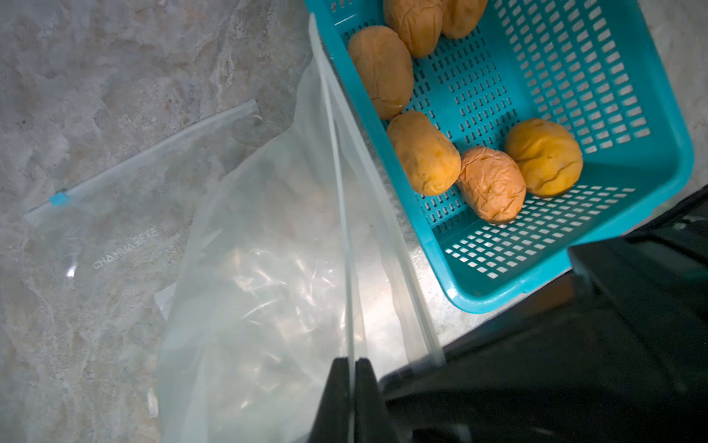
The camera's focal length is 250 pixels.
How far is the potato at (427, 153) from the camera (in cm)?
25.9
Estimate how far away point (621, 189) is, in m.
0.245
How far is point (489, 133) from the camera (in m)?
0.315
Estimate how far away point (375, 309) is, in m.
0.313
